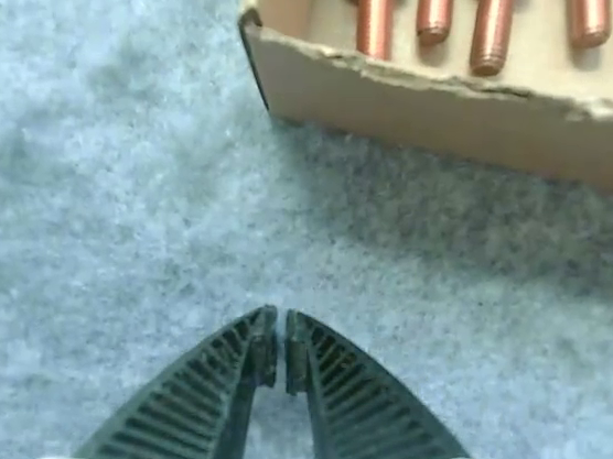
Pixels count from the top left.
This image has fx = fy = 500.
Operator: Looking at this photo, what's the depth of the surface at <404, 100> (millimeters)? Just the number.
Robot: 105
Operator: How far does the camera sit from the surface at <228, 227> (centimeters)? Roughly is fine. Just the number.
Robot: 14
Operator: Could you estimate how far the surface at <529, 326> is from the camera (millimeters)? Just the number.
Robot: 135
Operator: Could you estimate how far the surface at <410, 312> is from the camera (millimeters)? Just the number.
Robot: 136
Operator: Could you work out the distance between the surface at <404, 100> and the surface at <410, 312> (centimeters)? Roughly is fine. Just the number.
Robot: 6
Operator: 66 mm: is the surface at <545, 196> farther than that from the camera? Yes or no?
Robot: yes
